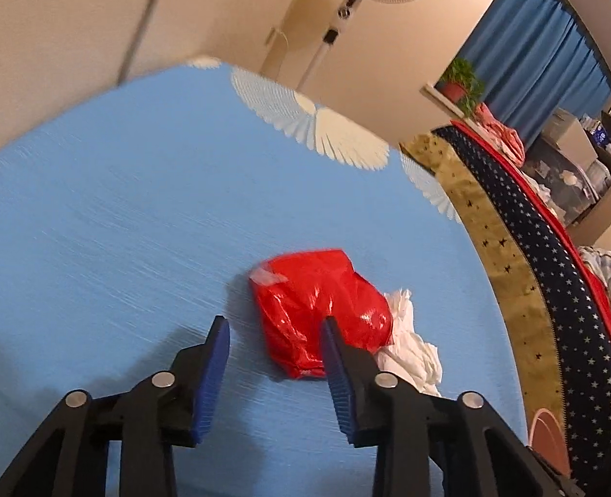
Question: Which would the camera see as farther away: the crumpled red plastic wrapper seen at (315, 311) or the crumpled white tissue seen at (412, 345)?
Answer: Of the crumpled red plastic wrapper seen at (315, 311) and the crumpled white tissue seen at (412, 345), the one sitting further away is the crumpled white tissue.

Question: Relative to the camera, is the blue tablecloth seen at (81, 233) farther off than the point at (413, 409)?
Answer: yes

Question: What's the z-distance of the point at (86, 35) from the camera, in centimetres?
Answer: The camera sees the point at (86, 35) at a depth of 12.8 cm.

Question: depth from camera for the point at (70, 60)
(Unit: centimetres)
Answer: Looking through the camera, the point at (70, 60) is about 12.9 cm away.

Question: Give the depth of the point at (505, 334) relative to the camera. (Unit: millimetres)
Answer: In camera coordinates, the point at (505, 334) has a depth of 255 mm.

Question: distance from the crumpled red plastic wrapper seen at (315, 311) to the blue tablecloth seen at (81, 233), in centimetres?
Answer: The estimated distance from the blue tablecloth seen at (81, 233) to the crumpled red plastic wrapper seen at (315, 311) is 12.3 cm.

